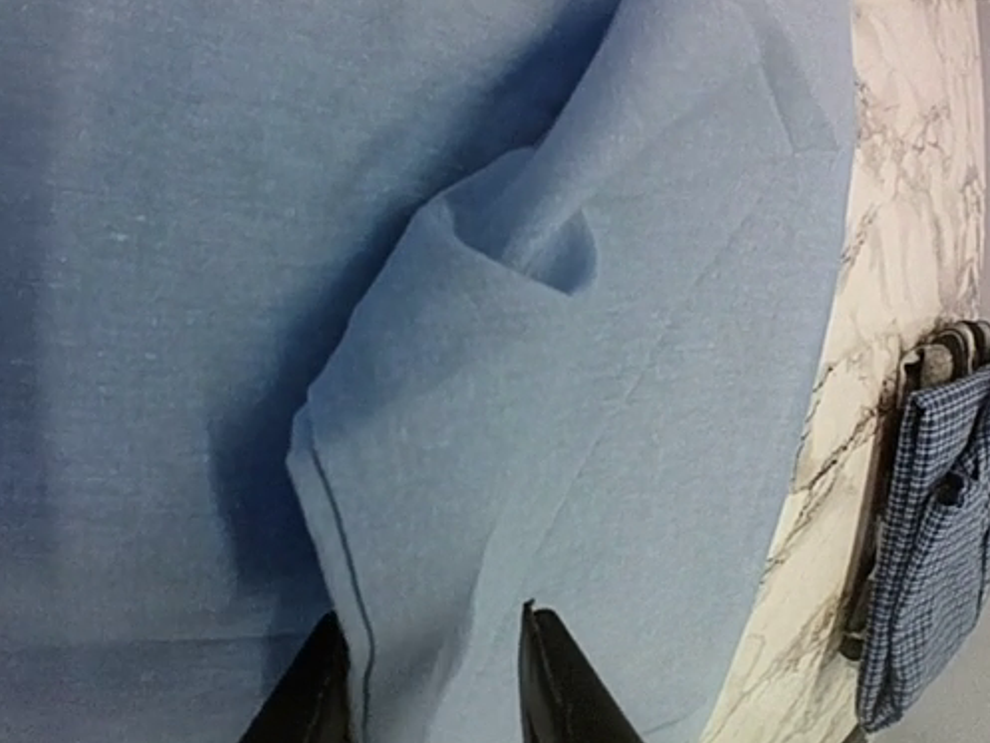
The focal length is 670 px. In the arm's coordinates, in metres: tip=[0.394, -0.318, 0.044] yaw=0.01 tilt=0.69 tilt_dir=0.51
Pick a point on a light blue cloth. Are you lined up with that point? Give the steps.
Light blue cloth: pixel (140, 68)
Spot straight below the gripper: (439, 640)
Gap right in the image ≈ -0.031 m
Gap up in the image ≈ 0.086 m
Image right, in the arm's axes = (cos(yaw), sin(yaw)) = (cos(0.01), sin(0.01)) = (1.000, 0.010)
Image up, in the arm's axes = (-sin(yaw), cos(yaw)) = (-0.010, 1.000)
Move = gap right * image right + gap up * image up = -0.031 * (1.000, 0.010) + 0.086 * (-0.010, 1.000) = (-0.032, 0.086) m
Goal = tip + move = (0.394, -0.318) + (-0.032, 0.086) = (0.362, -0.232) m
Distance to move = sqrt((-0.032)^2 + 0.086^2) = 0.092 m
Lined up (within 0.02 m)? 0.092 >= 0.02, so no
